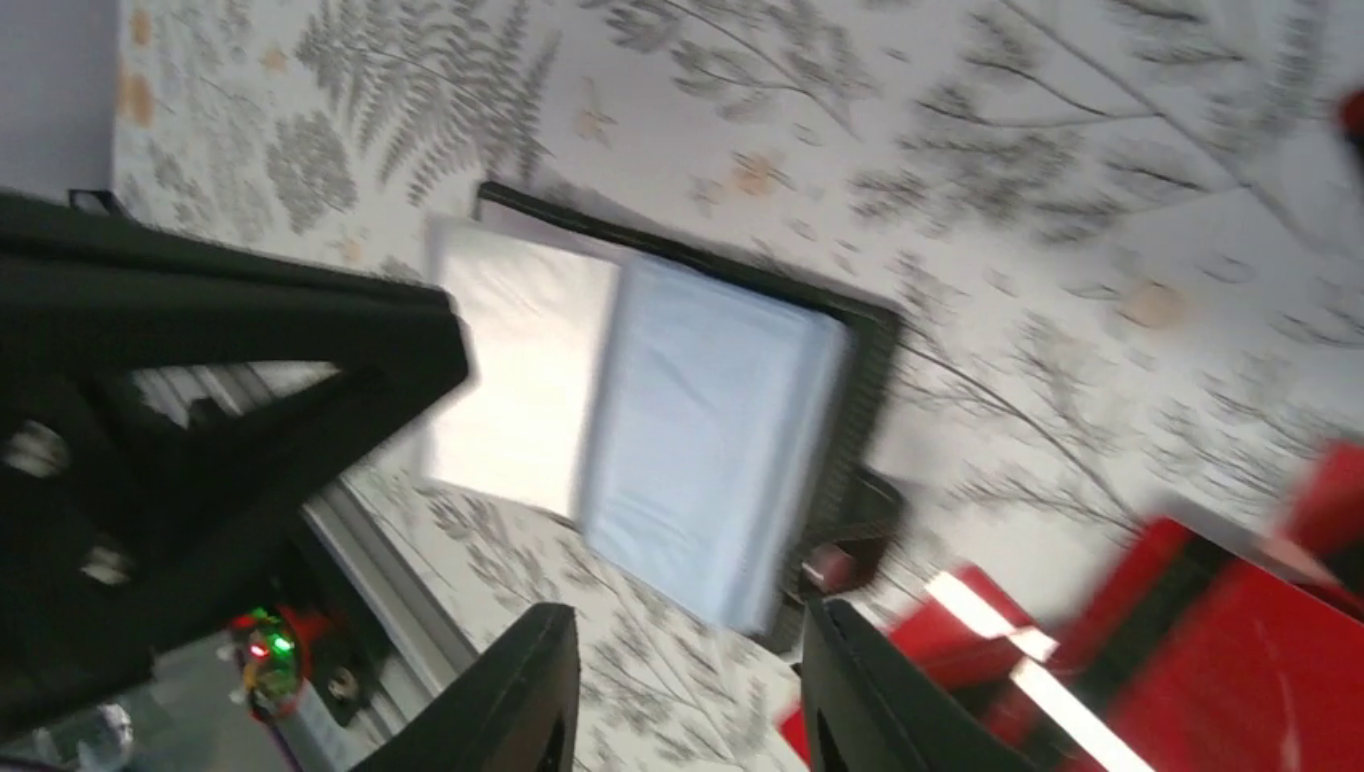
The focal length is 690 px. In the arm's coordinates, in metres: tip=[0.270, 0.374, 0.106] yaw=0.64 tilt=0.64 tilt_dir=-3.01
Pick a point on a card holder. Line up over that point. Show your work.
Card holder: pixel (854, 507)
Going straight down, the gripper lands at: (911, 477)
Gap right in the picture ≈ -0.014 m
Gap up in the picture ≈ -0.011 m
Picture right, in the arm's axes = (cos(yaw), sin(yaw)) = (cos(0.64), sin(0.64)) = (0.802, 0.597)
Picture up, in the arm's axes = (-sin(yaw), cos(yaw)) = (-0.597, 0.802)
Move = gap right × picture right + gap up × picture up = -0.014 × (0.802, 0.597) + (-0.011) × (-0.597, 0.802) = (-0.005, -0.017) m
Goal = tip + move = (0.270, 0.374) + (-0.005, -0.017) = (0.265, 0.357) m
Length of the move = √((-0.005)² + (-0.017)²) = 0.018 m
Lined up before the move (within 0.02 m)? 0.018 < 0.02, so yes
